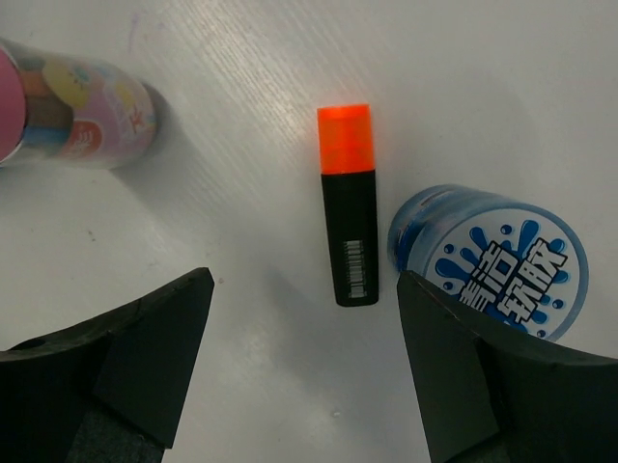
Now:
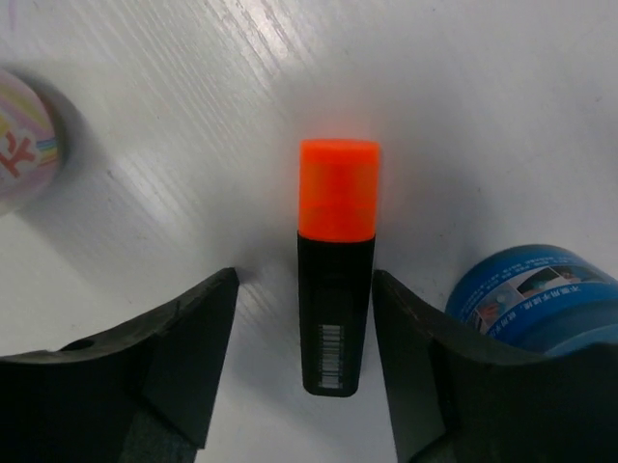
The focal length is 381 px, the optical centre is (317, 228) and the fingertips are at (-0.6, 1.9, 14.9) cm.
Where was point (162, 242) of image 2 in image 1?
[223, 191]
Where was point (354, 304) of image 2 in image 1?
[367, 216]
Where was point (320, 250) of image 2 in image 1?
[337, 180]
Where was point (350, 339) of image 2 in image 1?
[367, 247]
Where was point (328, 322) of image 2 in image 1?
[350, 238]
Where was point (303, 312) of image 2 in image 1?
[330, 234]
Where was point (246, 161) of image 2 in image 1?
[281, 127]
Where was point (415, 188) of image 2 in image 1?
[399, 136]
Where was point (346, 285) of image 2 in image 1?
[359, 205]
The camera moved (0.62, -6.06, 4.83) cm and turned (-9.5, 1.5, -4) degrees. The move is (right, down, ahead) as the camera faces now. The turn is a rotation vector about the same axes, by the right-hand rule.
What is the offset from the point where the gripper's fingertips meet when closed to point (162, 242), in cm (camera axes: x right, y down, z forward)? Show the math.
Match in image 1: (223, 191)
Lens distortion: small
With the camera's turn undone = (223, 191) rotated by (9.5, -1.5, 4) degrees = (214, 118)
Parallax in y = 118 − 242 = -124 px
Pixels from centre = 118 − 228 = -110 px
Depth = (focal length × move down − pixels from centre × move ahead) ÷ parallax = (381 × (-6.06) − (-110) × 4.83) ÷ (-124) = (-2308.86 − (-531.3)) ÷ (-124) = -1777.56 ÷ (-124) = 14.3 cm
Right of the camera = (x − centre x) × depth ÷ focal length = (162 − 317) × 14.3 ÷ 381 = -5.8 cm
Down from the camera = (y − centre y) × depth ÷ focal length = (242 − 228) × 14.3 ÷ 381 = 0.5 cm
Offset = (right, down, depth) − fingertips = (-5.8, 0.5, 14.3) − (-0.6, 1.9, 14.9) = (-5.2, -1.4, -0.6) cm
If I closed now, would that point be between the fingertips? no
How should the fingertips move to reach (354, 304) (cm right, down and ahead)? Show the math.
Match in image 1: (367, 216)
Lens distortion: small
With the camera's turn undone = (367, 216) rotated by (9.5, -1.5, 4) degrees = (361, 155)
Parallax in y = 155 − 304 = -149 px
Pixels from centre = 155 − 228 = -73 px
Depth = (focal length × move down − pixels from centre × move ahead) ÷ parallax = (381 × (-6.06) − (-73) × 4.83) ÷ (-149) = (-2308.86 − (-352.59)) ÷ (-149) = -1956.27 ÷ (-149) = 13.1 cm
Right of the camera = (x − centre x) × depth ÷ focal length = (354 − 317) × 13.1 ÷ 381 = 1.3 cm
Down from the camera = (y − centre y) × depth ÷ focal length = (304 − 228) × 13.1 ÷ 381 = 2.6 cm
Offset = (right, down, depth) − fingertips = (1.3, 2.6, 13.1) − (-0.6, 1.9, 14.9) = (1.9, 0.7, -1.8) cm
If I closed now, would that point be between the fingertips? yes
